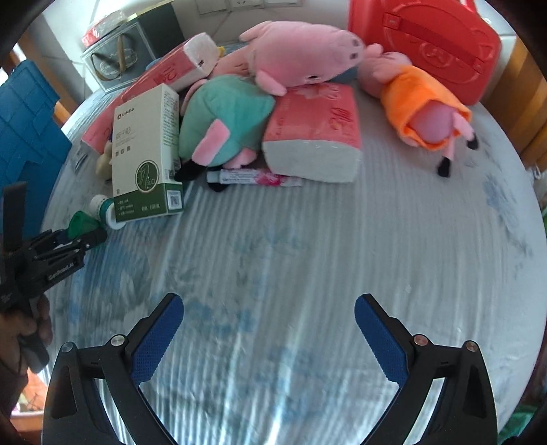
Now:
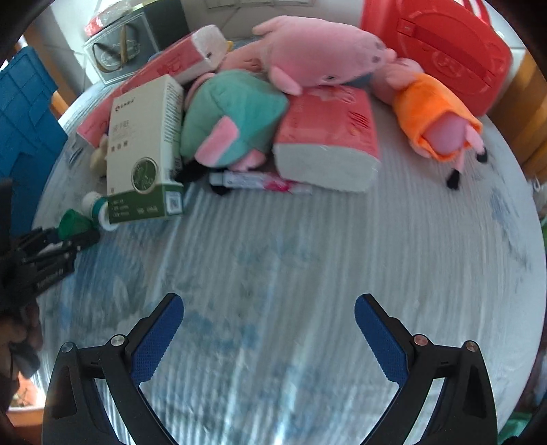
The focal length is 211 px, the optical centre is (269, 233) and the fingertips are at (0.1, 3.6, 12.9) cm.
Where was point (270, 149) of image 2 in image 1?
[259, 147]
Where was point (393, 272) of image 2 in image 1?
[383, 258]
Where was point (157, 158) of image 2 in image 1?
[157, 160]
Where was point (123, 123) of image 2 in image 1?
[125, 130]
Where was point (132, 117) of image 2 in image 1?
[133, 124]
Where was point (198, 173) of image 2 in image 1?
[195, 172]
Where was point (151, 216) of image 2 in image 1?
[154, 213]
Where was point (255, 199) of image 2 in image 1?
[249, 193]
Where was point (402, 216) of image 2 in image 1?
[391, 204]
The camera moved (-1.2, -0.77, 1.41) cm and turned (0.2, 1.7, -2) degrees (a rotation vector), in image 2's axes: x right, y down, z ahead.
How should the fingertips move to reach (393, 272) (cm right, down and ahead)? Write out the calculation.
Match in image 1: (383, 258)
Lens distortion: too large to triangulate
Estimated depth ≈ 16.4 cm
Right of the camera ≈ 11.2 cm
Down from the camera ≈ 3.5 cm
From the fingertips = (right, down, depth) − fingertips = (11.2, 3.5, 16.4) − (0.1, 3.6, 12.9) = (11.1, -0.1, 3.5) cm
Between the fingers? no
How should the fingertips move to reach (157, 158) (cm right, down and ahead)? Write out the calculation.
Match in image 1: (157, 160)
Lens distortion: too large to triangulate
Estimated depth ≈ 15.0 cm
Right of the camera ≈ -9.4 cm
Down from the camera ≈ -6.3 cm
From the fingertips = (right, down, depth) − fingertips = (-9.4, -6.3, 15.0) − (0.1, 3.6, 12.9) = (-9.5, -9.9, 2.1) cm
Between the fingers? no
